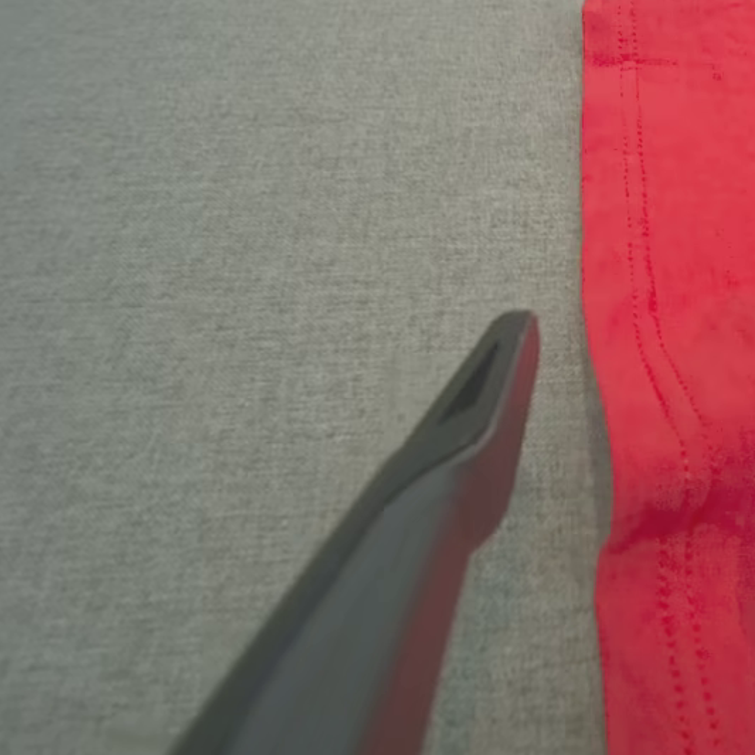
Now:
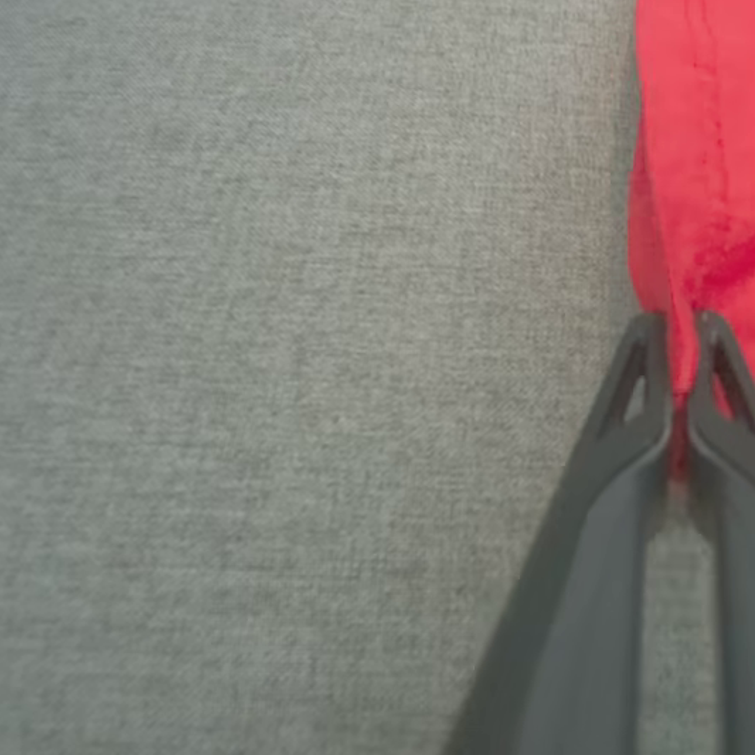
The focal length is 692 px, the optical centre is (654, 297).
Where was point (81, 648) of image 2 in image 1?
out of view
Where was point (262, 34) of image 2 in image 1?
out of view
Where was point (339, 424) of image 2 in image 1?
out of view
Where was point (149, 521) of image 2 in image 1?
out of view
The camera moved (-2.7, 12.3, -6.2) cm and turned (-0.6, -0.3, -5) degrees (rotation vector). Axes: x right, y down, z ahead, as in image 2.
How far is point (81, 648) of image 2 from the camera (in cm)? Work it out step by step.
Same point in image 1: out of view, so can't triangulate
Depth by eye ~ 10.0 cm
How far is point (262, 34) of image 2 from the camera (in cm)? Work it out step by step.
Same point in image 1: out of view, so can't triangulate
Depth by eye ~ 16.8 cm
